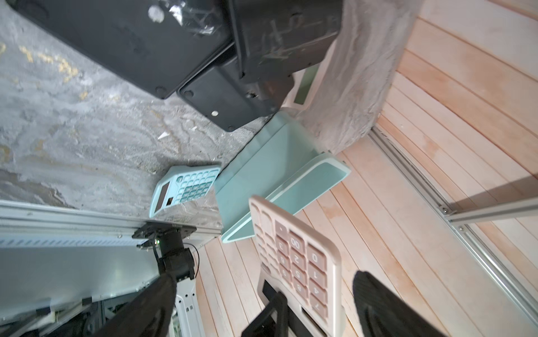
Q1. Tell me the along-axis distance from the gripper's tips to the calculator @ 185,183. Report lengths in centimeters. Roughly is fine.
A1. Around 28 cm to go.

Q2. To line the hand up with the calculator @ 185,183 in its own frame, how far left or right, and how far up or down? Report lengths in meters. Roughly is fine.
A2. Go 0.16 m left and 0.11 m down.

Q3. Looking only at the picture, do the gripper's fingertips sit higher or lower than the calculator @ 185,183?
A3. In the picture, the gripper's fingertips appear lower than the calculator @ 185,183.

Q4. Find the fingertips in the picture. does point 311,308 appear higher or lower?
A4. In the picture, point 311,308 appears lower than the fingertips.

